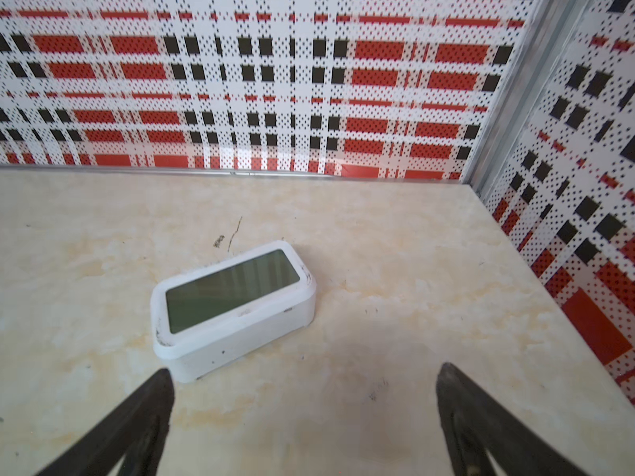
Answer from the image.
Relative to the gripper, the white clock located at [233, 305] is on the left.
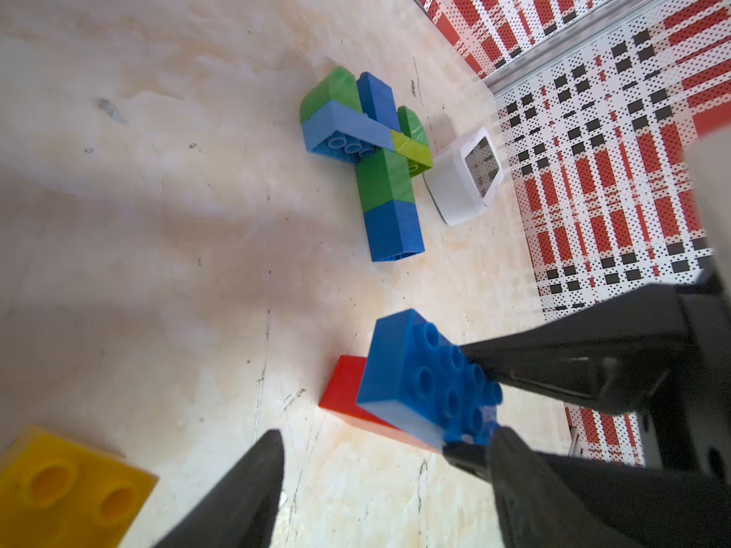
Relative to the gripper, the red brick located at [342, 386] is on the left.
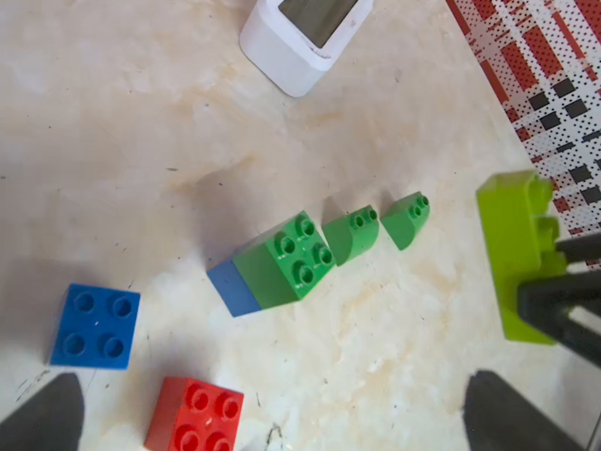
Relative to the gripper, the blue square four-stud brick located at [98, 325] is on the left.
